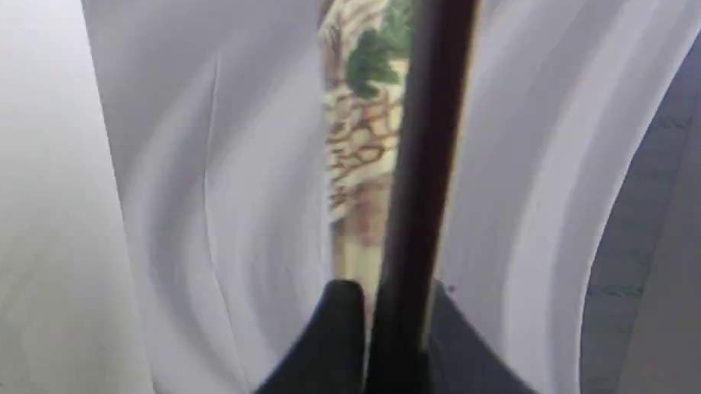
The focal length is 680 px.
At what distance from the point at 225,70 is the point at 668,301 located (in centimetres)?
389.4

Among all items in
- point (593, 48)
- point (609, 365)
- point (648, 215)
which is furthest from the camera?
point (609, 365)

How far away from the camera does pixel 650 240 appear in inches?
171.12

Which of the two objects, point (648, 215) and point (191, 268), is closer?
point (191, 268)

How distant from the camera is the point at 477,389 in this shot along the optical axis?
82mm

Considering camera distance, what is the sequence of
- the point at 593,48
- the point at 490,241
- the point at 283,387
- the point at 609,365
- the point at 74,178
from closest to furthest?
the point at 283,387 → the point at 74,178 → the point at 593,48 → the point at 490,241 → the point at 609,365

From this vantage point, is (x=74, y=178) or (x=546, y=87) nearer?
(x=74, y=178)

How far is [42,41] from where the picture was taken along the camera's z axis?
0.337 metres

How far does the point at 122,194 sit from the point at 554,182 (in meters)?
0.847

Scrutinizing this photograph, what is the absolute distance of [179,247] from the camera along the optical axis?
1432mm

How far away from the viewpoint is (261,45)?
1221 mm

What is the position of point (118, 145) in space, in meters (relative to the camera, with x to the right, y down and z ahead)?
(-0.433, -0.097, 1.293)

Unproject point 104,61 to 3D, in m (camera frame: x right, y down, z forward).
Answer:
(-0.428, -0.236, 1.201)

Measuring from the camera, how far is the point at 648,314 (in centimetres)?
449.6

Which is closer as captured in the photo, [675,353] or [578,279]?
[578,279]

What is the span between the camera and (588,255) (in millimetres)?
1470

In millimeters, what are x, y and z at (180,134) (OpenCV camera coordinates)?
(-319, -118, 1294)

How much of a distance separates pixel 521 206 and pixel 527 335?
1.259 feet

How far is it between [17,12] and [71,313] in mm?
159

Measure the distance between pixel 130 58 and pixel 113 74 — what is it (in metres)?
0.044

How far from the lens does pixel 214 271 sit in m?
1.480

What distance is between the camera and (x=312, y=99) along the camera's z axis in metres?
1.290

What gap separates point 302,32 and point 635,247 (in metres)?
3.764
